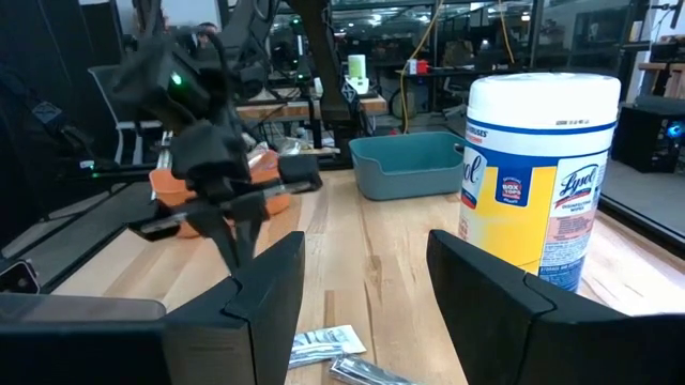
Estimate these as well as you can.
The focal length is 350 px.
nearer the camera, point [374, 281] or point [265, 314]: Point [265, 314]
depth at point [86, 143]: 78 centimeters
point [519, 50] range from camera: 346 centimeters
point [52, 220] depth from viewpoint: 265 centimeters
